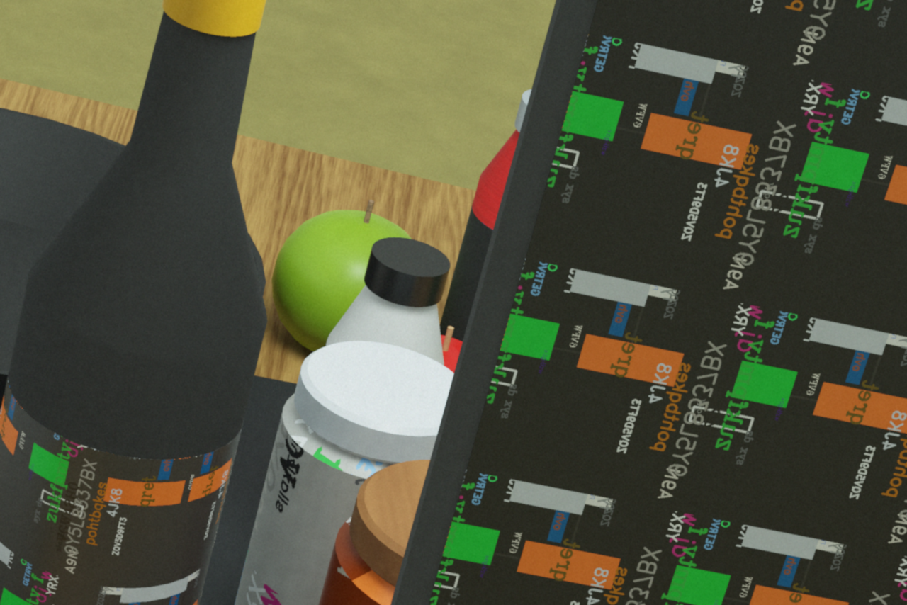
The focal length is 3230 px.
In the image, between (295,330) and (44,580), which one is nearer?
(44,580)

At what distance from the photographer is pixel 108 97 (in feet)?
10.849

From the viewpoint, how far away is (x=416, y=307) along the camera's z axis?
1.188m

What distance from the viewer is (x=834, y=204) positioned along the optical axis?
832 mm

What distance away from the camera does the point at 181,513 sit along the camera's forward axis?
1.012m

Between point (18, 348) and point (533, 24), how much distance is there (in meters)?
2.791

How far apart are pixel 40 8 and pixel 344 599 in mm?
2487

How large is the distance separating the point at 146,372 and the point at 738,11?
25.7 cm

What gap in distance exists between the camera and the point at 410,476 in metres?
1.069

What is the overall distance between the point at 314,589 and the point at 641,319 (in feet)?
1.035

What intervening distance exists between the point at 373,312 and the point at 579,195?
0.369 meters

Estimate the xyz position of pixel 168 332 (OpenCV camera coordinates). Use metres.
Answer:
(-0.086, 0.009, 0.978)

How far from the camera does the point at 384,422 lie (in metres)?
1.104

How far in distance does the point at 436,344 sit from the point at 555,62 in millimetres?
398

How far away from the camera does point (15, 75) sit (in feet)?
10.826

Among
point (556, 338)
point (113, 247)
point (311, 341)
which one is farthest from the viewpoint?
point (311, 341)

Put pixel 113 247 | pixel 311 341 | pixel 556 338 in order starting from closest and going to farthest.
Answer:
pixel 556 338 → pixel 113 247 → pixel 311 341

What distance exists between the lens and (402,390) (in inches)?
44.39

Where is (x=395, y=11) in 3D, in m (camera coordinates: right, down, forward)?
(-0.066, -0.334, 3.700)

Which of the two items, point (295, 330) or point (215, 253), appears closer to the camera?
point (215, 253)

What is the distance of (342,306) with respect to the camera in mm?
1367

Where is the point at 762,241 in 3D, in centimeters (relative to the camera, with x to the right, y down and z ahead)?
(8.0, -1.6, 83.7)
